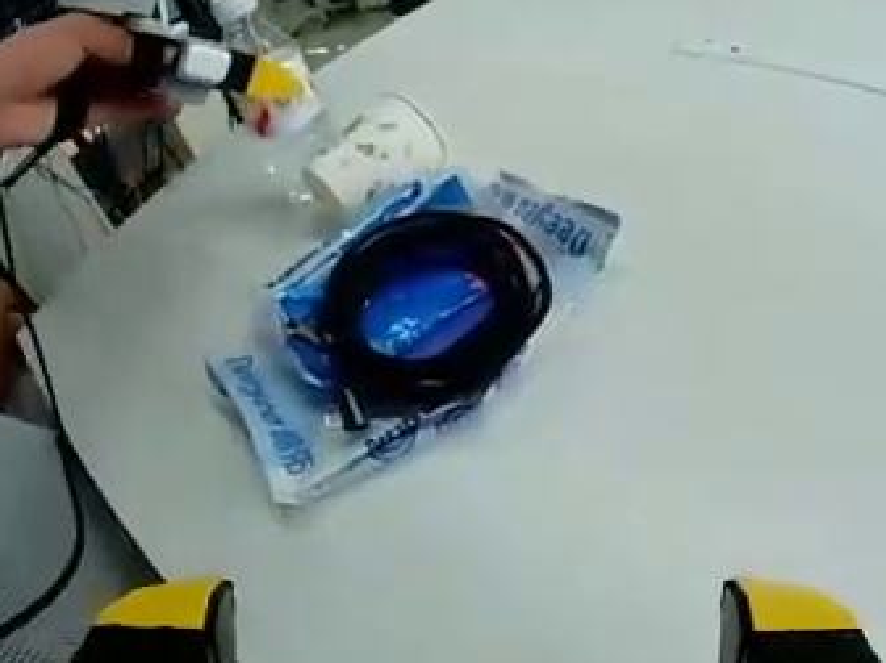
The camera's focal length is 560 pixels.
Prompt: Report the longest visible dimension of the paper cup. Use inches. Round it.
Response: 3

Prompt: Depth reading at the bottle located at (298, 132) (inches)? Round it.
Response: 15

